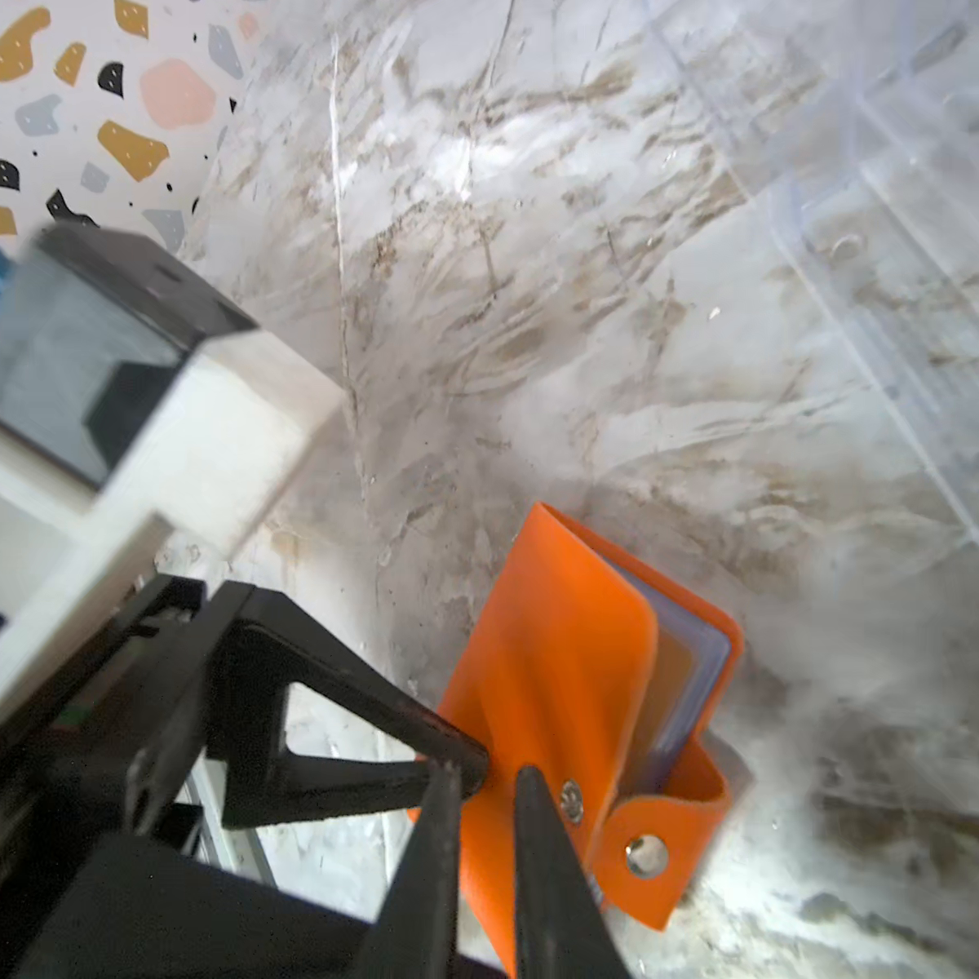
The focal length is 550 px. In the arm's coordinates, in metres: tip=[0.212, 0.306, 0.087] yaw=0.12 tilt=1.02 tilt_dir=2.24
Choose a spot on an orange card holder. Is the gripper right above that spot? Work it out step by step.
Orange card holder: pixel (550, 681)
Going straight down, the gripper lands at: (596, 776)
Error right in the picture ≈ -0.015 m
Error up in the picture ≈ 0.019 m
Picture right, in the arm's axes = (cos(yaw), sin(yaw)) = (cos(0.12), sin(0.12)) = (0.993, 0.120)
Picture up, in the arm's axes = (-sin(yaw), cos(yaw)) = (-0.120, 0.993)
Move = error right × picture right + error up × picture up = -0.015 × (0.993, 0.120) + 0.019 × (-0.120, 0.993) = (-0.017, 0.017) m
Goal = tip + move = (0.212, 0.306) + (-0.017, 0.017) = (0.195, 0.323) m
Distance to move = √((-0.017)² + 0.017²) = 0.024 m
Lined up (within 0.02 m)? 0.024 ≥ 0.02, so no
